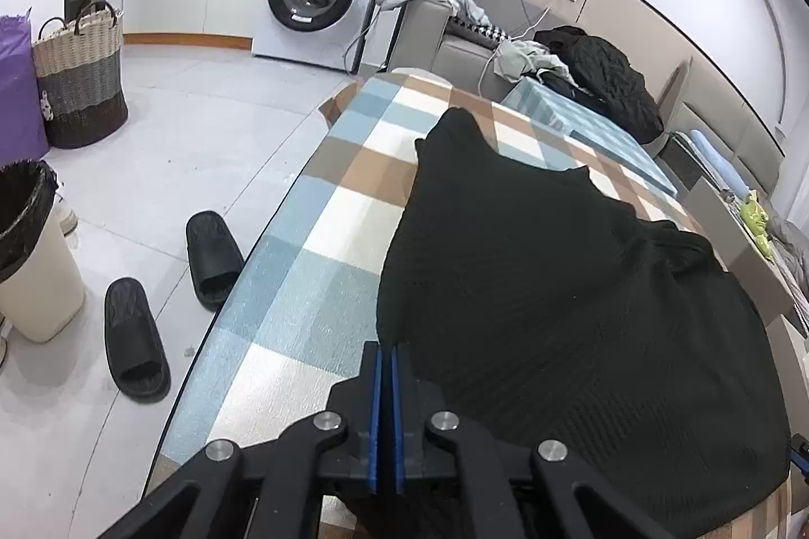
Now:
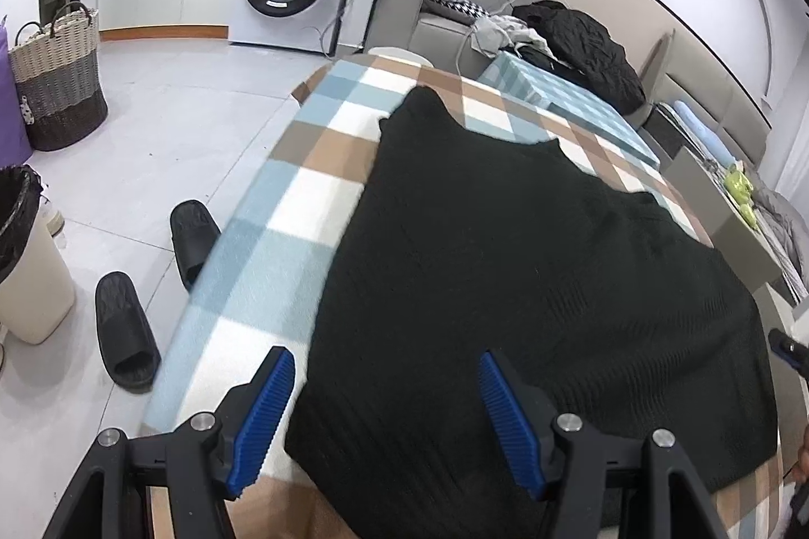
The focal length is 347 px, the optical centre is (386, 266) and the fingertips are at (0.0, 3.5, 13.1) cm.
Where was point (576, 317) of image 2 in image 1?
[604, 346]
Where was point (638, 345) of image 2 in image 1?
[663, 377]
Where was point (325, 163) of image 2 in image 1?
[361, 183]
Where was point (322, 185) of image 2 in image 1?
[360, 205]
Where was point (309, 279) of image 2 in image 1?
[350, 306]
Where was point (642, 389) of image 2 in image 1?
[672, 425]
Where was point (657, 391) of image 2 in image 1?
[685, 427]
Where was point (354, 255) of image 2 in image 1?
[397, 281]
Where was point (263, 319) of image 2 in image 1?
[299, 346]
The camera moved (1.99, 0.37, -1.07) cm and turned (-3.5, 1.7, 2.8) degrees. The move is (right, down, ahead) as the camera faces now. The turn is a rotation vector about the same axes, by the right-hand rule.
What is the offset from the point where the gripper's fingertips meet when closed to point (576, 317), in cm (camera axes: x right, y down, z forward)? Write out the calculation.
Match in image 1: (604, 346)
Lens distortion: too large to triangulate
Depth by eye ≈ 21.7 cm
Right of the camera ≈ 13.4 cm
Down from the camera ≈ 3.6 cm
Offset = (right, down, depth) - fingertips = (13.4, 3.6, 21.7) - (0.0, 3.5, 13.1) = (13.4, 0.1, 8.6) cm
Between the fingers? no
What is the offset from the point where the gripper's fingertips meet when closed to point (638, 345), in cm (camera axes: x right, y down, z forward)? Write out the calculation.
Match in image 1: (663, 377)
Lens distortion: too large to triangulate
Depth by eye ≈ 21.1 cm
Right of the camera ≈ 19.5 cm
Down from the camera ≈ 6.1 cm
Offset = (right, down, depth) - fingertips = (19.5, 6.1, 21.1) - (0.0, 3.5, 13.1) = (19.5, 2.6, 8.0) cm
Between the fingers? no
